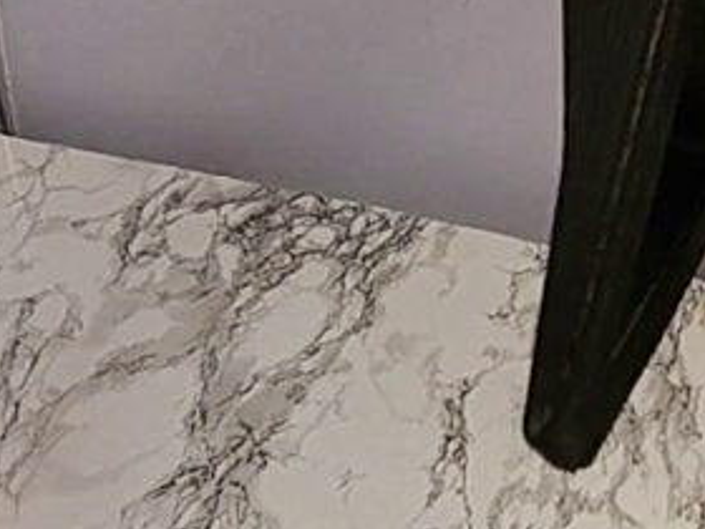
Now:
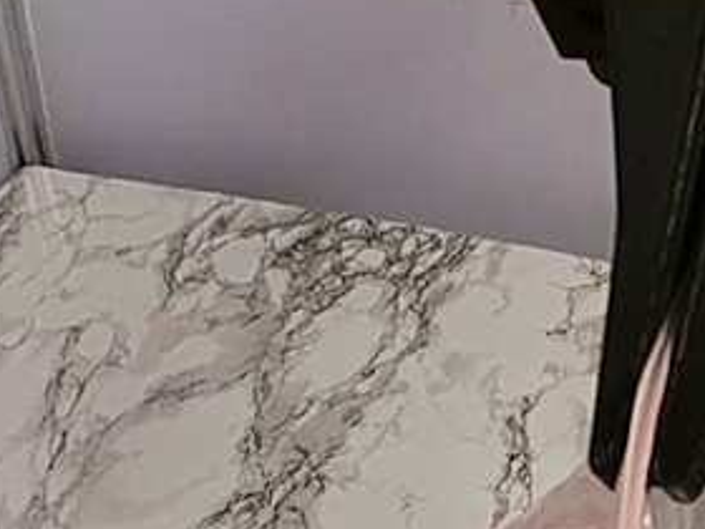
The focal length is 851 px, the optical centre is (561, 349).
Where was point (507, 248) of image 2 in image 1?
[455, 230]
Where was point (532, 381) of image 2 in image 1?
[472, 364]
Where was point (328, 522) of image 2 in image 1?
[268, 497]
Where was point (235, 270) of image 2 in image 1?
[188, 245]
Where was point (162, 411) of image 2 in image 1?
[112, 384]
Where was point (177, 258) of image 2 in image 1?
[132, 231]
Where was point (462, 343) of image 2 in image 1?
[405, 324]
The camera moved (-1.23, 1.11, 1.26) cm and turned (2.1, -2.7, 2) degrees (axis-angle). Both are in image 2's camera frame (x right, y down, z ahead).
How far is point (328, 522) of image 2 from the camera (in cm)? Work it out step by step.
Match in image 1: (268, 497)
Lens distortion: too large to triangulate
Estimated depth ≈ 44.2 cm
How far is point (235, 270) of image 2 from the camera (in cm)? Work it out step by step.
Match in image 1: (188, 245)
Lens distortion: too large to triangulate
Estimated depth ≈ 58.0 cm
